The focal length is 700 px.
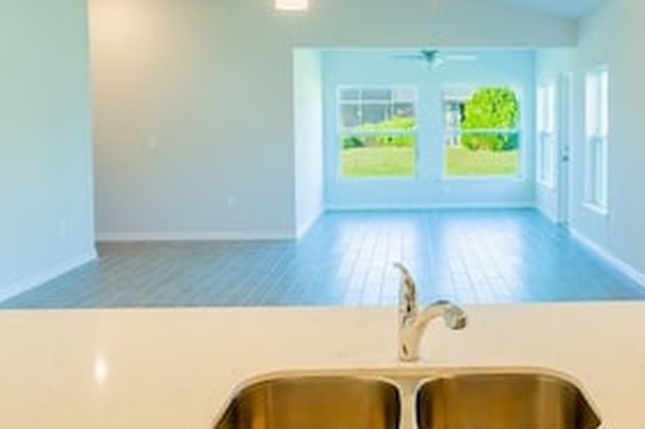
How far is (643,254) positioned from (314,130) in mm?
5714

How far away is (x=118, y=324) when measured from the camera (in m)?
1.96

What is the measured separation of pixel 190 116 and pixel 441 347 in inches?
273

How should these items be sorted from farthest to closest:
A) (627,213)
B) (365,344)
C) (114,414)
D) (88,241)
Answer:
1. (88,241)
2. (627,213)
3. (365,344)
4. (114,414)

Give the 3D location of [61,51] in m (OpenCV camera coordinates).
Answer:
(-2.21, -1.43, 6.37)

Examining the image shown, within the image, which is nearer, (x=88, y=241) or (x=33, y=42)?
(x=33, y=42)

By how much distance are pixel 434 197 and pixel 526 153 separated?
1595 millimetres

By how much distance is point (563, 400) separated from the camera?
147 centimetres

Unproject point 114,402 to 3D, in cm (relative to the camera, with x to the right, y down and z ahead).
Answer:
(-38, 35, 143)

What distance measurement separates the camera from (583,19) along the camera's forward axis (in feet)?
23.9

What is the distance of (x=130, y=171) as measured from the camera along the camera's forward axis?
8.39m

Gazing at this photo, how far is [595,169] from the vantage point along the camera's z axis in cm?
729

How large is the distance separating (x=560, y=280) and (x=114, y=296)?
363 centimetres

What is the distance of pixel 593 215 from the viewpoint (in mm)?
7169

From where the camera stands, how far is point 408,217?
32.3 feet

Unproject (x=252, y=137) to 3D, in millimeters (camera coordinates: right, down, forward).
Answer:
(-758, -901, 8159)

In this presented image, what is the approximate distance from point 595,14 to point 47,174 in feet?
17.6

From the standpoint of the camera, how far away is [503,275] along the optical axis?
609cm

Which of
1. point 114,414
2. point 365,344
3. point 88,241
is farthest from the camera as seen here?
point 88,241

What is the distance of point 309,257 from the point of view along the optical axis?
7210mm

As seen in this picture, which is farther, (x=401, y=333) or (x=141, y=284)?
(x=141, y=284)

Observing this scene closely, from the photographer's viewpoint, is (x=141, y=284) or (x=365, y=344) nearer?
(x=365, y=344)

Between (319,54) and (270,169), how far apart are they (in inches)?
105
